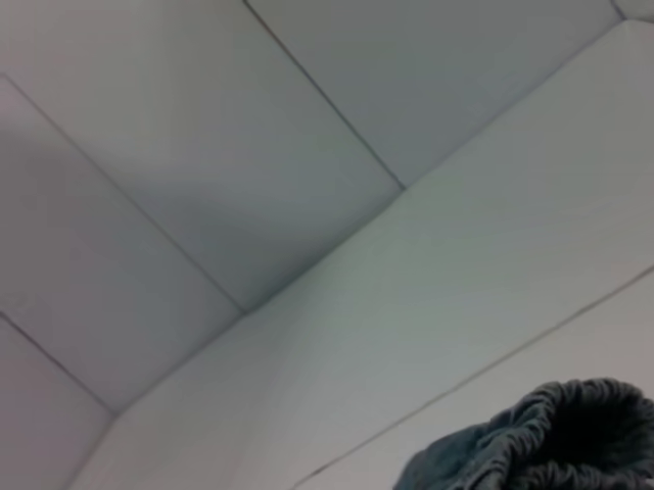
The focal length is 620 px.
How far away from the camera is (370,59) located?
87.9cm

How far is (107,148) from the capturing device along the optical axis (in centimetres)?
102.8

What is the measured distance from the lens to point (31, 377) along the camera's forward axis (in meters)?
1.174

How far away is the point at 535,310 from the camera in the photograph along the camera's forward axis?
0.460 meters

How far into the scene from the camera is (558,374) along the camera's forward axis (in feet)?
1.275

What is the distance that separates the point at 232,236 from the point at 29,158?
36.8cm

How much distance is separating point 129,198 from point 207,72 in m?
0.271

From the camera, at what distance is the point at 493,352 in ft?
1.504

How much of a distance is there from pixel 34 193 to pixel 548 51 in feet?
2.828

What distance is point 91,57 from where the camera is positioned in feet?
3.153

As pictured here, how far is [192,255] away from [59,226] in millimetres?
243

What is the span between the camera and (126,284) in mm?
1140

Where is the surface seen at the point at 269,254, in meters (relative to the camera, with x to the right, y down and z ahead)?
(-0.110, 0.012, 1.068)

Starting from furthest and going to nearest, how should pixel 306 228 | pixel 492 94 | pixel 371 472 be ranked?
1. pixel 306 228
2. pixel 492 94
3. pixel 371 472

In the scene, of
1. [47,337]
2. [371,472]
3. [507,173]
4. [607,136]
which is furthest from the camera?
[47,337]

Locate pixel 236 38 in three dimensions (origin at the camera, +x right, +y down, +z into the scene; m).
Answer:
(-0.140, -0.304, 0.903)

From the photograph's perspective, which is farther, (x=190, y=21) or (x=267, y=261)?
(x=267, y=261)

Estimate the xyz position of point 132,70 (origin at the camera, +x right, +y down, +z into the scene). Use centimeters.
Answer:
(-30.8, -27.2, 95.9)

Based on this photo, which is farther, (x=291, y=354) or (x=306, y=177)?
(x=306, y=177)

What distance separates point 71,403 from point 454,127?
0.886 metres

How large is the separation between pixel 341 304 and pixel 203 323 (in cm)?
44.2

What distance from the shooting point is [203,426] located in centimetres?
83.4

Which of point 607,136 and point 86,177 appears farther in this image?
point 86,177
